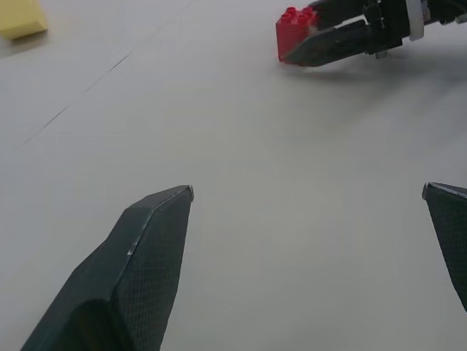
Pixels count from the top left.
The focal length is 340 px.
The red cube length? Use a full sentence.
At its longest, the red cube measures roughly 1.5 in.
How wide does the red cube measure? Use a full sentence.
The true width of the red cube is 1.0 in.
